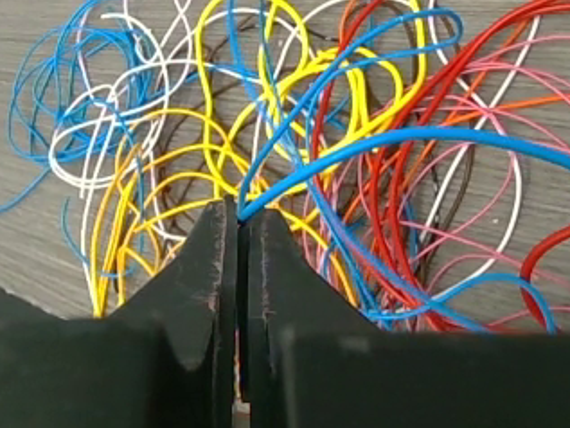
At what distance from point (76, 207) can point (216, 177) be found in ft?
0.371

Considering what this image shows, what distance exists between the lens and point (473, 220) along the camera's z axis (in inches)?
10.75

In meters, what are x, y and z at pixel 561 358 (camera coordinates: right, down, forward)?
(0.013, 0.007, 0.035)

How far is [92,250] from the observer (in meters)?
0.387

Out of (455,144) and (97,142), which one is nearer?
(455,144)

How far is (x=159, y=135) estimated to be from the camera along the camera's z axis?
37.3 centimetres

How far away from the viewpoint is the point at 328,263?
0.983ft

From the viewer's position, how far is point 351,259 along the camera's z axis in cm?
28.9

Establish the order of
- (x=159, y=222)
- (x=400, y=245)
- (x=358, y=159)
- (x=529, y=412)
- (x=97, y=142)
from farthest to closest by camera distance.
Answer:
(x=97, y=142) > (x=159, y=222) > (x=358, y=159) > (x=400, y=245) > (x=529, y=412)

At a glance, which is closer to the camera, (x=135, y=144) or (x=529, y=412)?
(x=529, y=412)

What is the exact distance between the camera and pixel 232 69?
1.177ft

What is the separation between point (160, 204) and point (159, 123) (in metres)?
0.046

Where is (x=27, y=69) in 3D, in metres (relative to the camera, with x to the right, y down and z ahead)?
(-0.177, -0.100, 0.472)

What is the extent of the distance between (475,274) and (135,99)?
0.219 m

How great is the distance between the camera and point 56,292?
0.403 m

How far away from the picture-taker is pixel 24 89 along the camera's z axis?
469 mm

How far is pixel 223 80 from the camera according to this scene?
364mm

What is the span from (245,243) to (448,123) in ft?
0.578

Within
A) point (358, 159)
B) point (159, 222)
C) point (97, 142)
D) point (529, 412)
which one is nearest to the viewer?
point (529, 412)

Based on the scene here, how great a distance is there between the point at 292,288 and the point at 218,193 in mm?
249

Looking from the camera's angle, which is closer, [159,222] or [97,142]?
[159,222]

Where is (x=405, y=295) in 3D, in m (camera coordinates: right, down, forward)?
(0.045, 0.030, 0.273)

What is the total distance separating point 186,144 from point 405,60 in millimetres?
127
